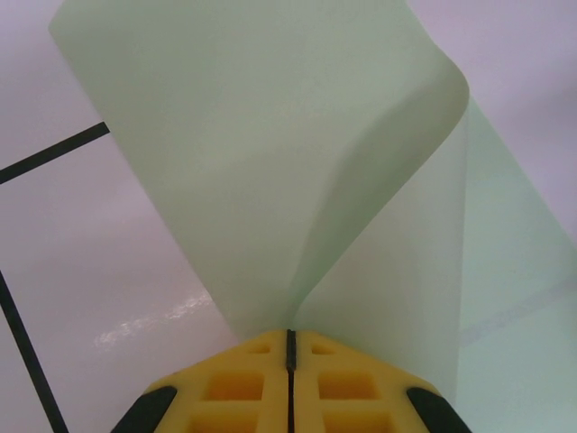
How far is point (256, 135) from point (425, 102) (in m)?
0.051

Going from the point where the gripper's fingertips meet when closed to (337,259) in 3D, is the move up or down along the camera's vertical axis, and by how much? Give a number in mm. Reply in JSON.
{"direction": "up", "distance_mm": 22}

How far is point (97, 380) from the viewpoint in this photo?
101 mm

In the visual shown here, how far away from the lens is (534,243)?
102 mm

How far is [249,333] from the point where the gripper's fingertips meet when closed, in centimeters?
1.4

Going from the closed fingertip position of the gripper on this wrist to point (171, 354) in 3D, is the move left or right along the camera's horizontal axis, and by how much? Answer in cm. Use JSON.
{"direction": "left", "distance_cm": 3.4}

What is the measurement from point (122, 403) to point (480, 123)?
132 millimetres

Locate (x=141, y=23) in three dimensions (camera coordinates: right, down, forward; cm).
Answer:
(-4.4, -5.9, 10.7)

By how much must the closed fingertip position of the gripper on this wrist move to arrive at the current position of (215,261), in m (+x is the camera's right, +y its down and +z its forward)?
(-0.022, -0.022, 0.009)

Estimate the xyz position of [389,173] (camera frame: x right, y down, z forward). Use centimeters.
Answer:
(3.0, -1.3, 10.3)

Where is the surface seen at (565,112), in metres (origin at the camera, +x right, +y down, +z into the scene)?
(0.082, -0.031, 0.104)

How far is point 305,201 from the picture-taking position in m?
0.103

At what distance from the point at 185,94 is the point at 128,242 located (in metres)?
0.047

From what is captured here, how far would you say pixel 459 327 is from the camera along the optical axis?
10.0cm

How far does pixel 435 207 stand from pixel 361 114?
35 millimetres

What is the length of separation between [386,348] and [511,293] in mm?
39

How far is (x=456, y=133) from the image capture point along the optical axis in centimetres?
10.4

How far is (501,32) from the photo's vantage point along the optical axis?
106mm

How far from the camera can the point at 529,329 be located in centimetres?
10.0

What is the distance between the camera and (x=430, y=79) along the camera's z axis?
105 mm

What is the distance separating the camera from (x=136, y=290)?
103 mm

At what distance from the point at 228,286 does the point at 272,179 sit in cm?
3.3
